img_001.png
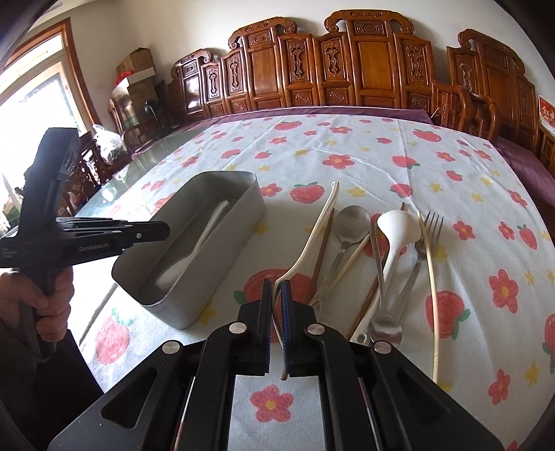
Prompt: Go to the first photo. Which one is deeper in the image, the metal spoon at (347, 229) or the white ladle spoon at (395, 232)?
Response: The metal spoon.

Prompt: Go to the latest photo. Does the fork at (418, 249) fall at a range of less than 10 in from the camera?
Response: Yes.

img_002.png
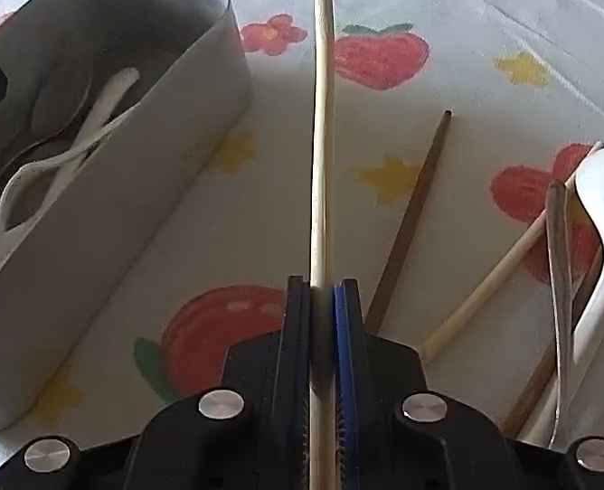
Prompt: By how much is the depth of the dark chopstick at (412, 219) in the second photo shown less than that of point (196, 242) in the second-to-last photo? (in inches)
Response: 2.8 in.

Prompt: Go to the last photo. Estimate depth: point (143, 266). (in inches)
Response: 8.4 in.

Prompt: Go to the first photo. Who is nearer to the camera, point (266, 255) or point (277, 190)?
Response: Point (266, 255).

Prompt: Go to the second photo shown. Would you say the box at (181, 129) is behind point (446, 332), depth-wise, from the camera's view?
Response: Yes.

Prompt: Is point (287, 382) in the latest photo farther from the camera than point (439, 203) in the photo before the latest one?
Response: No.

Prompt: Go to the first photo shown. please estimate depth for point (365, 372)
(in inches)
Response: 2.5 in.

